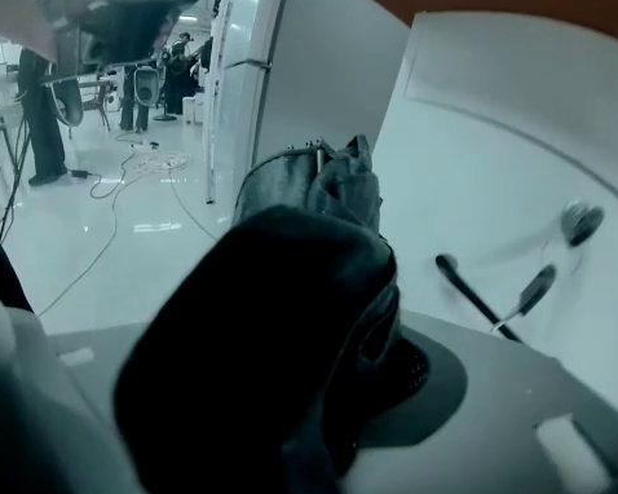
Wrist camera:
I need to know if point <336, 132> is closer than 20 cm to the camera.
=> No
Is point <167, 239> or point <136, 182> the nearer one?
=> point <167, 239>
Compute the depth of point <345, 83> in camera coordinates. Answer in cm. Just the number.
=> 42.9
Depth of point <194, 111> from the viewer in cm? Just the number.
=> 242.7
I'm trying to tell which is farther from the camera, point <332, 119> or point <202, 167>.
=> point <202, 167>
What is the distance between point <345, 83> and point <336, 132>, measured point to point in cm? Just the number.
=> 15.1
